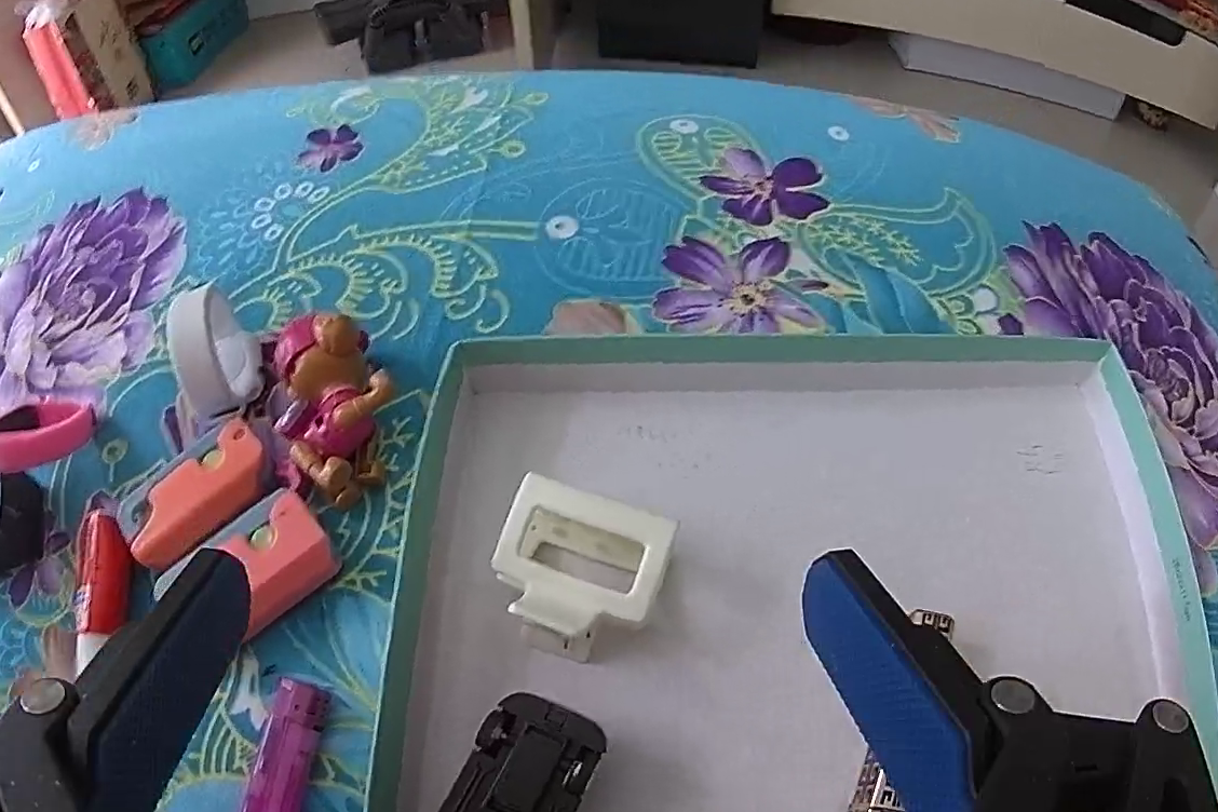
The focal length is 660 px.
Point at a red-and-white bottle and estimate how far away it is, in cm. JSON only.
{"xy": [102, 581], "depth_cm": 21.3}
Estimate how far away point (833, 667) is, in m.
0.090
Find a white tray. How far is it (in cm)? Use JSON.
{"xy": [807, 381], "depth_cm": 24.5}
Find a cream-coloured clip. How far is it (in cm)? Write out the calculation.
Position in the image: (585, 559)
Endpoints: (496, 546), (657, 600)
Apparent size = √((657 - 496)² + (600 - 546)²) = 170 px
Physical size ≈ 5.2 cm
Depth = focal length · physical size / apparent size = 660 · 5.2 / 170 = 20.2 cm
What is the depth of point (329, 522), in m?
0.244
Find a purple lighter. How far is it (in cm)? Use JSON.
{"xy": [280, 797], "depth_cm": 17.0}
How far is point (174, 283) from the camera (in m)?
0.330
